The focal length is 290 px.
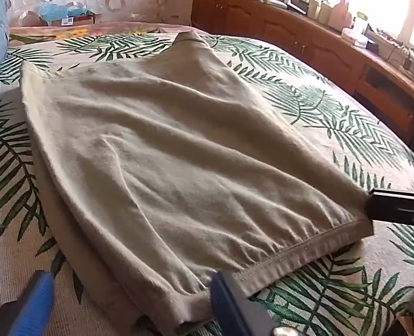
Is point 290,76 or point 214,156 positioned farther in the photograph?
point 290,76

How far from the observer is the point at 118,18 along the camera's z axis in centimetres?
189.0

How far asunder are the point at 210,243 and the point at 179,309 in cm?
4.0

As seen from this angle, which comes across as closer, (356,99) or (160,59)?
(160,59)

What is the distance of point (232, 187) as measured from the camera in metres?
0.168

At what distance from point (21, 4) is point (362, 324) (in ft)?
7.223

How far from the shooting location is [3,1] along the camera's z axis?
8.91 inches

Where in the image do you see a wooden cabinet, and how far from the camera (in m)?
(305, 33), 1.440 m

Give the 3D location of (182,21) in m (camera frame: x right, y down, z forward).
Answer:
(-0.132, -1.182, 2.158)

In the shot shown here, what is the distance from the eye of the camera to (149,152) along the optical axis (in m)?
0.178

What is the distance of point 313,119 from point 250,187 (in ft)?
0.582

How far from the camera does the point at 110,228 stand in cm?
13.1

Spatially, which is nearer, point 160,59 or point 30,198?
point 30,198

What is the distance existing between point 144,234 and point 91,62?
0.252m

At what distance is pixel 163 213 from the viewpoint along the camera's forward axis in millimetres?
147

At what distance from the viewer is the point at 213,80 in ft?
0.817

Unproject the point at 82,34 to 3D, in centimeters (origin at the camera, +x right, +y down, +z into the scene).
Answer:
(-50.9, -61.3, 113.2)

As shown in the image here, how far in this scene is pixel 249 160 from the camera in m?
0.186
